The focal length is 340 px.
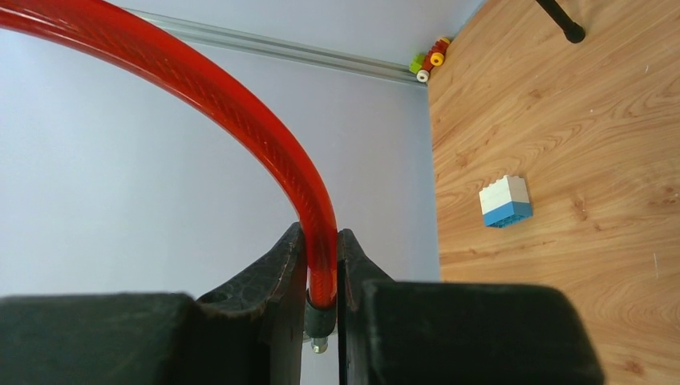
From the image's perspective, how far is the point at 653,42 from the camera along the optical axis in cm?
35.0

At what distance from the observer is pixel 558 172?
0.442 metres

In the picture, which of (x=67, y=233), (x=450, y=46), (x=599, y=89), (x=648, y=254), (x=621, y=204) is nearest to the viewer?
(x=648, y=254)

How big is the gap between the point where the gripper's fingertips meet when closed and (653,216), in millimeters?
365

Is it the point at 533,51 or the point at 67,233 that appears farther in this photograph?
the point at 67,233

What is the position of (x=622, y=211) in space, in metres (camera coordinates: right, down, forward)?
(0.304, 0.022, 0.361)

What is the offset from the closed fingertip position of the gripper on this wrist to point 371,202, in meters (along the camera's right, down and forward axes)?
(0.084, 0.009, 0.613)

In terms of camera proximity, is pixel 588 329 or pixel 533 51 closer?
pixel 588 329

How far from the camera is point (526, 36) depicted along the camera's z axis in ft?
1.708

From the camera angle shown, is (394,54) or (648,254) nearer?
(648,254)

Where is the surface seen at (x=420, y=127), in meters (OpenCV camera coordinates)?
(0.208, -0.156, 0.850)

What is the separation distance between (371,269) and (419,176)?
0.741m

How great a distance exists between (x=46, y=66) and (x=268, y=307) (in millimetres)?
857

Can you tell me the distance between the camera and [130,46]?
78 mm

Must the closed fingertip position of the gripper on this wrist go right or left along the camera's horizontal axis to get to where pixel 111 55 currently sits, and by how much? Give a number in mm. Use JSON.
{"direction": "left", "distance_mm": 46}

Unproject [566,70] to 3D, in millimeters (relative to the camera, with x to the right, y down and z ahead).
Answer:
(302, -158, 447)

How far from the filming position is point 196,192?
67.3 cm

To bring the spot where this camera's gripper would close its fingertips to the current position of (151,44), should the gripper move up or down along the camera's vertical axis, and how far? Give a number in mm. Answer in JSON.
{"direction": "up", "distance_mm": 52}

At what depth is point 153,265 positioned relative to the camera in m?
0.619

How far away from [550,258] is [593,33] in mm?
283

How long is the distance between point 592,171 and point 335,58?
59.6 cm

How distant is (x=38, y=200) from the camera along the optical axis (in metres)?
0.597

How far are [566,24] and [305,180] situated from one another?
463 millimetres

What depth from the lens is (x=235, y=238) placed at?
0.669 meters

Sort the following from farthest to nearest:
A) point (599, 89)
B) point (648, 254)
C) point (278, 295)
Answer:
point (599, 89) → point (648, 254) → point (278, 295)

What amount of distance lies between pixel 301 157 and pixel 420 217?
2.326 feet

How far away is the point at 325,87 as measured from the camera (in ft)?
2.664
